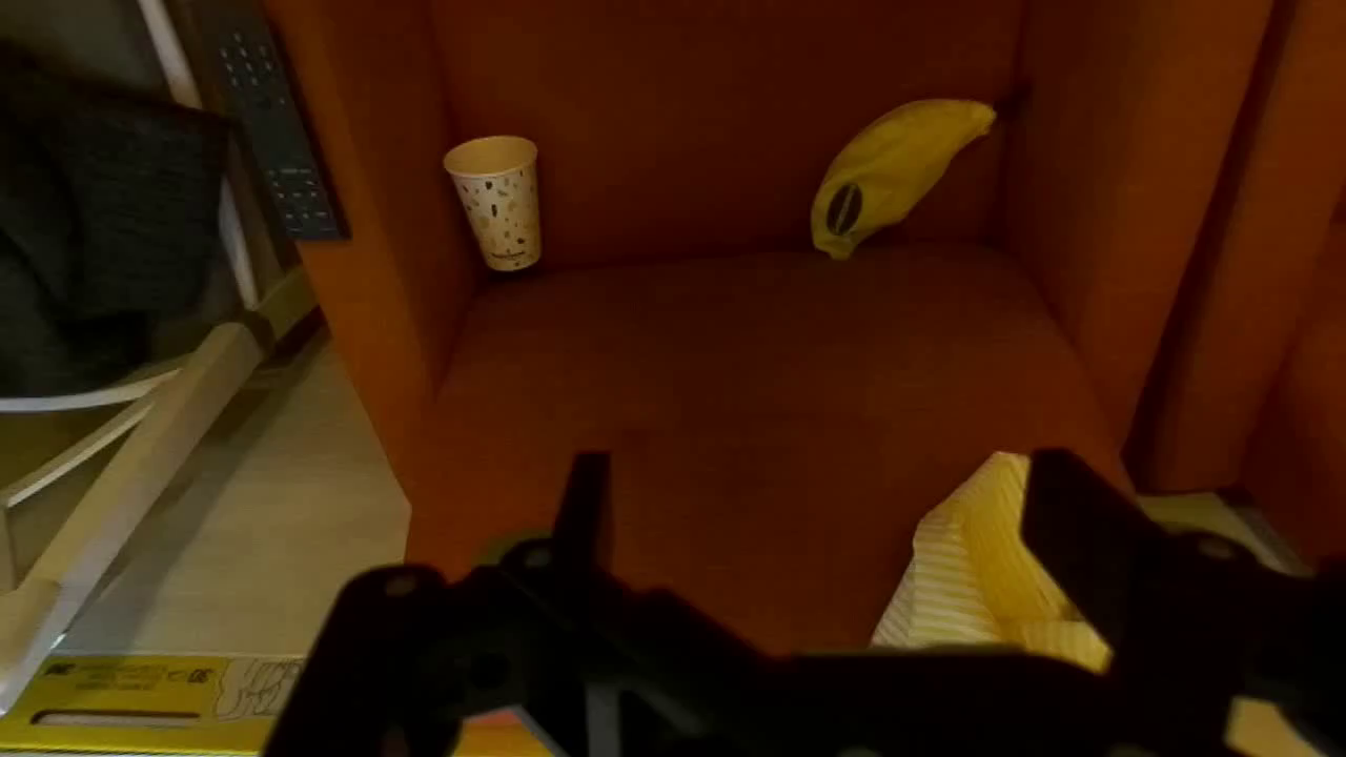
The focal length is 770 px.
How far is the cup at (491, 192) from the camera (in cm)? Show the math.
Actual span ~ 12.9 cm
Endpoints: (489, 137), (494, 269)
Span in pixels = sqrt((494 - 489)**2 + (269 - 137)**2) = 132 px
Depth = focal length * actual span / span in pixels = 770 * 12.9 / 132 = 75.2 cm
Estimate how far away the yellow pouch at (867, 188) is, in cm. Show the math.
Actual span ~ 18.8 cm
Endpoints: (813, 245), (954, 100)
Span in pixels = sqrt((954 - 813)**2 + (245 - 100)**2) = 202 px
Depth = focal length * actual span / span in pixels = 770 * 18.8 / 202 = 71.7 cm
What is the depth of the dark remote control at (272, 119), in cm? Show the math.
Actual span ~ 4.3 cm
Endpoints: (244, 131), (298, 109)
Span in pixels = sqrt((298 - 244)**2 + (131 - 109)**2) = 58 px
Depth = focal length * actual span / span in pixels = 770 * 4.3 / 58 = 57.1 cm
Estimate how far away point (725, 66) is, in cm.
72.6
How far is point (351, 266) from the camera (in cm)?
64.3
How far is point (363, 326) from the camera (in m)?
0.680
